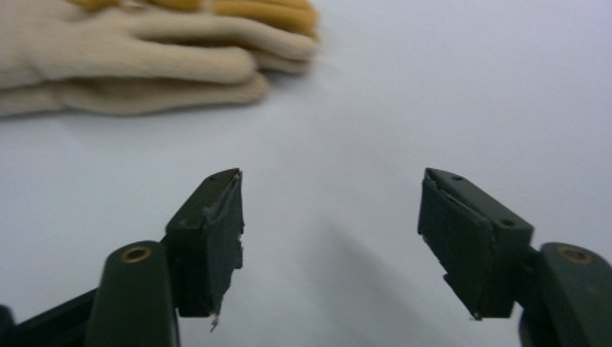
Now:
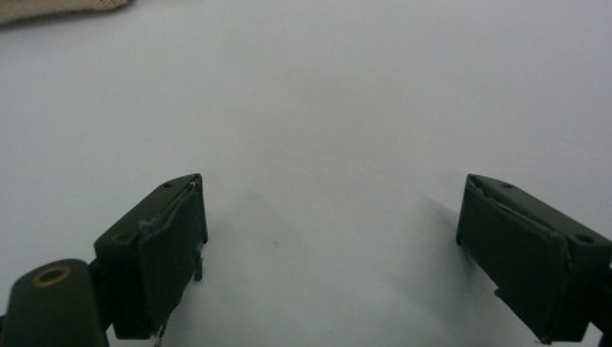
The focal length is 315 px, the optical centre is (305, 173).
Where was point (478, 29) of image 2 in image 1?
[566, 155]
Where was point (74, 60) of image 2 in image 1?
[216, 148]
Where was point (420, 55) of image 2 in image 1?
[515, 178]
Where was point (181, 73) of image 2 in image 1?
[307, 172]
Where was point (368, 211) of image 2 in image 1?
[479, 332]
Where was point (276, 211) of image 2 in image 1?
[400, 322]
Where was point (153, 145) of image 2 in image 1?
[290, 242]
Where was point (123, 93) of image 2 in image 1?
[260, 186]
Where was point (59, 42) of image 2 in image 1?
[203, 129]
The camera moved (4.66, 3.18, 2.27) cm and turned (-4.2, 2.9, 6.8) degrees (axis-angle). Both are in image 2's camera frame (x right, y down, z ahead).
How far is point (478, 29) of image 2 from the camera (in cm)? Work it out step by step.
Same point in image 1: (566, 155)
Lens distortion: small
Without the rotation = (566, 155) rotated by (4.2, -2.9, -6.8) degrees = (538, 104)
Shift in y = 104 - 29 = 75 px
Pixels from centre = 104 - 173 = -69 px
Depth = (focal length · move down - pixels from centre · move ahead) / shift = (315 · 3.18 - (-69) · 2.27) / 75 = (1001.7 - (-156.63)) / 75 = 1158.33 / 75 = 15.4 cm
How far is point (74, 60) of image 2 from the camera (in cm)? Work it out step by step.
Same point in image 1: (216, 148)
Lens distortion: small
Without the rotation = (216, 148) rotated by (4.2, -2.9, -6.8) degrees = (194, 136)
Shift in x = 194 - 74 = 120 px
Pixels from centre = 194 - 305 = -111 px
Depth = (focal length · move right - pixels from centre · move ahead) / shift = (315 · 4.66 - (-111) · 2.27) / 120 = (1467.9 - (-251.97)) / 120 = 1719.87 / 120 = 14.3 cm
